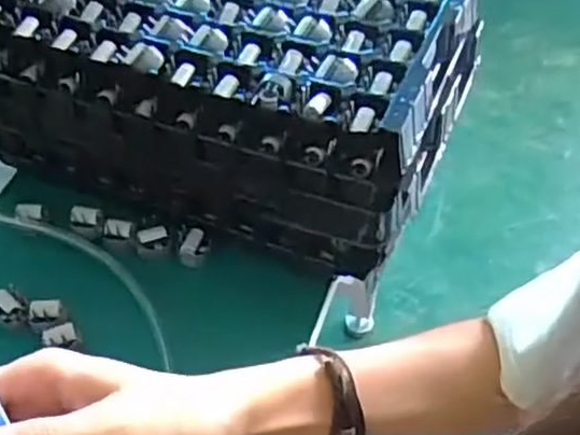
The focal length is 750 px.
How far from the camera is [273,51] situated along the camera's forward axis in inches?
20.63

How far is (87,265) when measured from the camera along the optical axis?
0.56 m

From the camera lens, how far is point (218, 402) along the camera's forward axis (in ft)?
1.00

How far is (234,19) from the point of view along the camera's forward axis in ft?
1.82

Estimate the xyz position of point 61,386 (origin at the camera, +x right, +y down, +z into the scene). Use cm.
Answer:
(-8.8, 6.5, 27.7)

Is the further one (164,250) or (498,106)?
(498,106)

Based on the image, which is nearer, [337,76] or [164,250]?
[337,76]

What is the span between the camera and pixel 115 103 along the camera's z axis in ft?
1.78

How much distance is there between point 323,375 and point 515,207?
1.39 metres

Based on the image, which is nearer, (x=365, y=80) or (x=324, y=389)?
(x=324, y=389)

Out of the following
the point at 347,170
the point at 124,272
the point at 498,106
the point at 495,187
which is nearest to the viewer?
the point at 347,170

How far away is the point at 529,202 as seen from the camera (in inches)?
65.32

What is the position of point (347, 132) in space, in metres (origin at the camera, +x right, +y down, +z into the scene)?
(0.035, -0.052, 0.479)

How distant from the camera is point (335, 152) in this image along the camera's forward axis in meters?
0.49

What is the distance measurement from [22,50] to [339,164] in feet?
0.81

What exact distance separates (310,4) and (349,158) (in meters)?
0.14

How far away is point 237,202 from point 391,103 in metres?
0.14

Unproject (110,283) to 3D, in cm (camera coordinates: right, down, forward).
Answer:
(-13.8, 5.2, 56.1)

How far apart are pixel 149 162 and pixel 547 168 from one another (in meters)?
1.37

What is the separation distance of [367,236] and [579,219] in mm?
1245

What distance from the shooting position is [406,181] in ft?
1.56

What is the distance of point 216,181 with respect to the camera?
0.55 meters

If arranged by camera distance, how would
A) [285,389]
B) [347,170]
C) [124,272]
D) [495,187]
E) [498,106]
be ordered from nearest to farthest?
[285,389] → [347,170] → [124,272] → [495,187] → [498,106]
